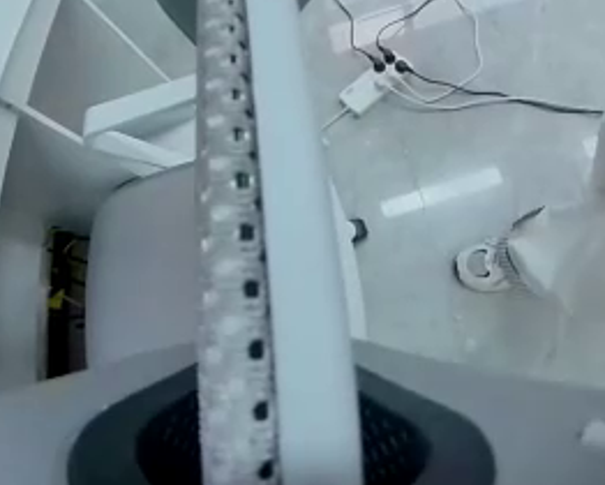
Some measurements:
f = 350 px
(1) Quick sanity check: pixel (458, 294) more than 60 in out from the camera? True or false?
Solution: False
(2) Of the two, pixel (379, 91) and pixel (5, 213), which one is farther back?
Solution: Pixel (379, 91)
(3) Estimate the real-world distance between pixel (458, 294) and pixel (483, 363).
Solution: 6.6 in
(4) Measure pixel (379, 91) to pixel (5, 213), straight line.
Solution: 41.8 in
(5) Could you estimate how far pixel (592, 169) is from the camera?
Solution: 29.7 in
(6) What distance is there between pixel (462, 271) and pixel (527, 312)?
Solution: 7.2 in
